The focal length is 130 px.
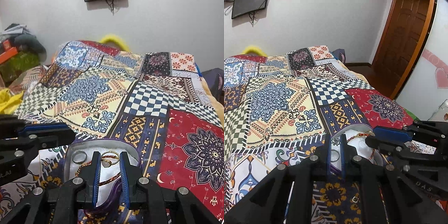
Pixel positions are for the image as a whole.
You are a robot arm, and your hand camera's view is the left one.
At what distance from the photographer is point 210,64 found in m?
1.041

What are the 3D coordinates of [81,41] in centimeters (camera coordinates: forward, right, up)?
(60.8, -15.9, 37.6)

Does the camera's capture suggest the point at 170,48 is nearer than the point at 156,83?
No

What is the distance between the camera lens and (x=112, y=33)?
115.6 centimetres

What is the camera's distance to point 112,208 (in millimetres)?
121

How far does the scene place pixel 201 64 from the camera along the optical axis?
1.089 meters

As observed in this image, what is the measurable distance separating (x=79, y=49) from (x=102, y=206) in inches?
24.35

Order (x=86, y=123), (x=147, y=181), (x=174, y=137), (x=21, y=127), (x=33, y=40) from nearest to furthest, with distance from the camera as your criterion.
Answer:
(x=147, y=181) < (x=21, y=127) < (x=174, y=137) < (x=86, y=123) < (x=33, y=40)

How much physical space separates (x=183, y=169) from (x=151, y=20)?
1.287 meters

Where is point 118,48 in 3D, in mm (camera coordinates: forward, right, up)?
(1237, 75, 659)

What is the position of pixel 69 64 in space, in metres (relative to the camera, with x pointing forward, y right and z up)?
(0.535, -0.188, 0.216)

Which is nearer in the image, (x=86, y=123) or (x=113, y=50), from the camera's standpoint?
(x=86, y=123)

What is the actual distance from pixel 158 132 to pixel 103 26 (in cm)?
130.5

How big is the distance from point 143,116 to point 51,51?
5.425ft

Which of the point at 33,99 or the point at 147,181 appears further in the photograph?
the point at 33,99

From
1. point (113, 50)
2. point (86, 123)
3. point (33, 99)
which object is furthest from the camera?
point (113, 50)

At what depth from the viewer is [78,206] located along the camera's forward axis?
60 mm

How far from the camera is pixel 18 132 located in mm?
108

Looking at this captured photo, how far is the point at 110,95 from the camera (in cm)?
28.3

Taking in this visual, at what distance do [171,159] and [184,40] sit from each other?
4.271 feet

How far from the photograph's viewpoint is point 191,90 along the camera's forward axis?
407mm

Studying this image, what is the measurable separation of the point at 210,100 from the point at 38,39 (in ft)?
6.072

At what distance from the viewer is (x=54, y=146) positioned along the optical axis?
115mm
